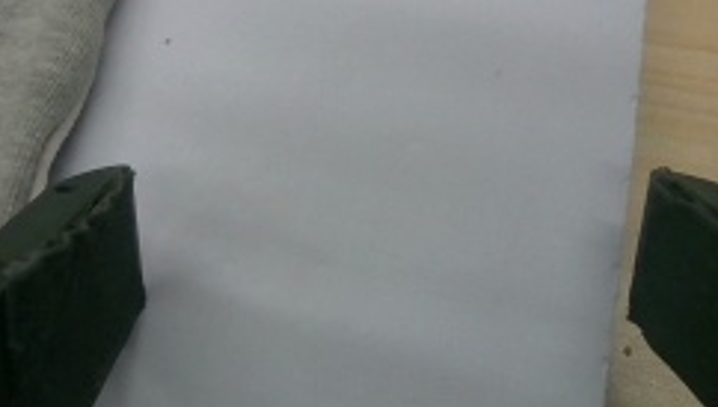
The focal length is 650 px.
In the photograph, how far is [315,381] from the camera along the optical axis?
3.93 inches

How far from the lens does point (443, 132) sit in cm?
11.8

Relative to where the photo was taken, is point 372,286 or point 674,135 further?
point 674,135

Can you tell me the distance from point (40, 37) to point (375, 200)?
6.8 centimetres

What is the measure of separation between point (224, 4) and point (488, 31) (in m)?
0.054

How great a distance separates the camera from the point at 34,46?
11.3 cm

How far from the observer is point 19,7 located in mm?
116

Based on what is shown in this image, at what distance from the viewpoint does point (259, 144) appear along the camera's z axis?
0.380ft

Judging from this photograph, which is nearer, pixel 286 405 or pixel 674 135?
pixel 286 405

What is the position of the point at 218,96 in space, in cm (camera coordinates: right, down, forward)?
(-2.7, -2.0, 12.0)

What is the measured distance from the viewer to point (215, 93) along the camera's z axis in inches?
4.72

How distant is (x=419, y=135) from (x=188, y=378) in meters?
0.057

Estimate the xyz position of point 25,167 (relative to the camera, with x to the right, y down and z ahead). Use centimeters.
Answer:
(-5.5, -0.6, 10.3)

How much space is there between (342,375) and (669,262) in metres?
0.049

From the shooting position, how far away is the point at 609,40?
127 millimetres

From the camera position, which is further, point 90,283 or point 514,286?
point 514,286

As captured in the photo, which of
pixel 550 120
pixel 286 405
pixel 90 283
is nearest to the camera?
pixel 90 283

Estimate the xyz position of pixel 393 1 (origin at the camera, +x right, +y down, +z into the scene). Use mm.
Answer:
(7, -41, 130)

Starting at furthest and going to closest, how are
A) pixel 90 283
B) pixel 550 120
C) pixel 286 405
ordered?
1. pixel 550 120
2. pixel 286 405
3. pixel 90 283

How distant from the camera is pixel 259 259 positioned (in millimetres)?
107

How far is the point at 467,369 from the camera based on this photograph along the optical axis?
0.102m
